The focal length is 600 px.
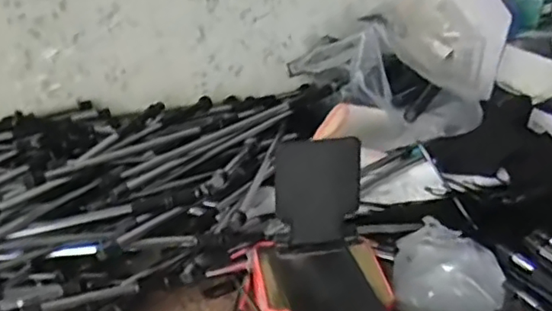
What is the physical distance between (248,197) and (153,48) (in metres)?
0.267

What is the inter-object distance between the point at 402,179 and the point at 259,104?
0.241 meters

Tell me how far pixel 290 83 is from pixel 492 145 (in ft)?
0.954

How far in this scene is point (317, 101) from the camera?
0.820m

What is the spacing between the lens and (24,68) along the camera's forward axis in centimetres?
72.0

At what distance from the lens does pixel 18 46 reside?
27.82 inches

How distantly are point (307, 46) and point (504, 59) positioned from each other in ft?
0.857

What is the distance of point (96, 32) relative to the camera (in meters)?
0.743

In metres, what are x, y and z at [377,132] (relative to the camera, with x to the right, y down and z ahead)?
(0.128, -0.029, 0.781)

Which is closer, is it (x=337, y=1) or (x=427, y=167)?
(x=427, y=167)

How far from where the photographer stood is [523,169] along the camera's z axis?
0.733 metres

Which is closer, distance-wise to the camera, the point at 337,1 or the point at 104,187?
the point at 104,187

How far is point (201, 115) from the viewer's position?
81.5 centimetres

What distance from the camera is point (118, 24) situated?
751 millimetres

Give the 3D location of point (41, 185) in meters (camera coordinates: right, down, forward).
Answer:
(-0.235, 0.030, 0.583)

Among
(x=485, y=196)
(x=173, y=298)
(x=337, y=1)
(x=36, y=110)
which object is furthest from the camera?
(x=337, y=1)

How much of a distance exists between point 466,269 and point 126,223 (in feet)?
1.108

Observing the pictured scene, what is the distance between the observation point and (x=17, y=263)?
58.6cm

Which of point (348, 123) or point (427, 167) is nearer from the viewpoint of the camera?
point (427, 167)

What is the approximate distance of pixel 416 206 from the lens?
2.250ft

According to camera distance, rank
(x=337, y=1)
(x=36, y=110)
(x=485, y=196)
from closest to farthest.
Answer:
(x=485, y=196) < (x=36, y=110) < (x=337, y=1)

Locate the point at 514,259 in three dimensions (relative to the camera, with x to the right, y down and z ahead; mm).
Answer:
(229, 101, 593)
